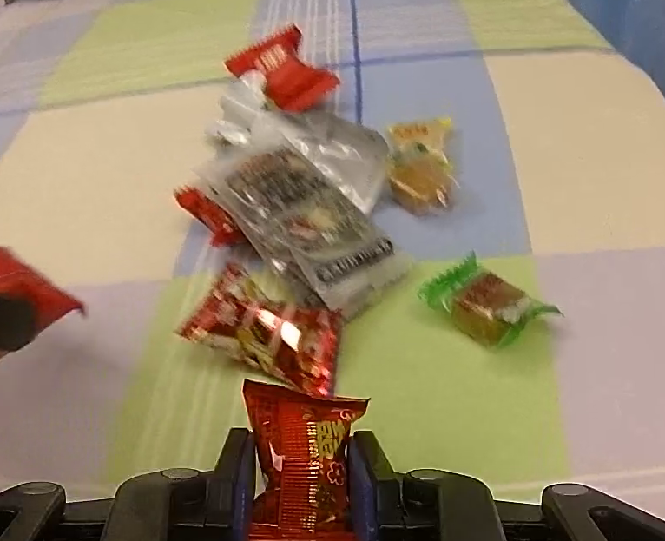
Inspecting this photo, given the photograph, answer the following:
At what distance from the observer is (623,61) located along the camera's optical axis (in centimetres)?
35.8

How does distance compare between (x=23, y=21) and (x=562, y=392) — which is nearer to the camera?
(x=562, y=392)

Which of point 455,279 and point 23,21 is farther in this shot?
point 23,21

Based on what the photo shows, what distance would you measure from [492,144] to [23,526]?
11.00 inches

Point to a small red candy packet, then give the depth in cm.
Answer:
[304, 462], 13.7 cm

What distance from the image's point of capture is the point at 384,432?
20.4 centimetres

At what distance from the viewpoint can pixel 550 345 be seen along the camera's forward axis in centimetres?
21.9

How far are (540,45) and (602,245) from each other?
0.182 meters

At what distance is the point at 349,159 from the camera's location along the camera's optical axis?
27.4 centimetres

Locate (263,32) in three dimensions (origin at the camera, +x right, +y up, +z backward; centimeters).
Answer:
(-4.6, 16.5, -43.0)

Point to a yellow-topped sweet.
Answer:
[422, 168]

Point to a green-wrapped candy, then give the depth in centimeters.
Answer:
(485, 302), 21.8 centimeters

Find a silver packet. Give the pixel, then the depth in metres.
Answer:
(302, 203), 0.248 metres

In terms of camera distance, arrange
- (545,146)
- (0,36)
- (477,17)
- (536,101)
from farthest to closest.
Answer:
(0,36) → (477,17) → (536,101) → (545,146)

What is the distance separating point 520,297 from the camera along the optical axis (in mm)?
219

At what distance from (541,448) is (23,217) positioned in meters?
0.273

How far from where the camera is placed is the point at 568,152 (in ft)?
0.978

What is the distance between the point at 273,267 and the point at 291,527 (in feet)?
0.416

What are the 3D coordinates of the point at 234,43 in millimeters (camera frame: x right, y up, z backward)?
(-66, 156, -425)

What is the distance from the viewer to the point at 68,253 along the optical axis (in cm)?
28.9

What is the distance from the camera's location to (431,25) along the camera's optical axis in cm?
40.7
